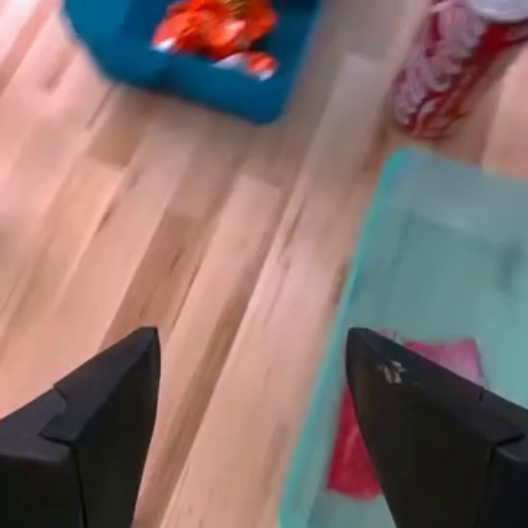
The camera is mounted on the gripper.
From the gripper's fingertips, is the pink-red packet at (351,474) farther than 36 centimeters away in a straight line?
no
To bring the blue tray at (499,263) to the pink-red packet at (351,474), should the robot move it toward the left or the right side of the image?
left
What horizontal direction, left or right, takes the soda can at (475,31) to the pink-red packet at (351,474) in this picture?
left
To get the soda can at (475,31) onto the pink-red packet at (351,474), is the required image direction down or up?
down
